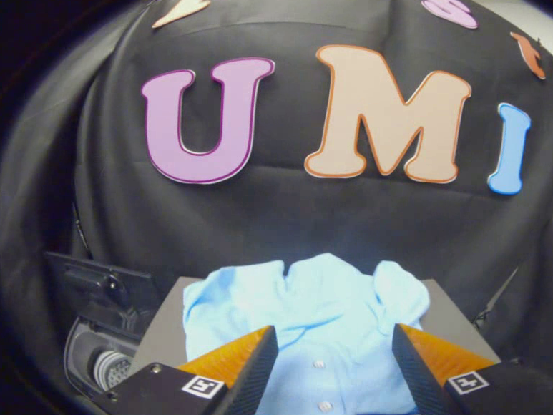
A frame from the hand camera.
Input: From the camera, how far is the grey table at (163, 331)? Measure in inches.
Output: I'd say 8.9 in.
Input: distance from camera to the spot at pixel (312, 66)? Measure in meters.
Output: It's 0.352 m away.
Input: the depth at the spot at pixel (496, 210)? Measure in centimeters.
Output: 41.8 cm or so.
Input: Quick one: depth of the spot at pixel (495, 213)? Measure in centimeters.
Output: 42.1 cm or so.
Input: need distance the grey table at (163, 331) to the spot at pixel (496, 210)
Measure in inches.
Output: About 30.1 in apart.
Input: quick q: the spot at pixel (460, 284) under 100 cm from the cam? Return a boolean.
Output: true
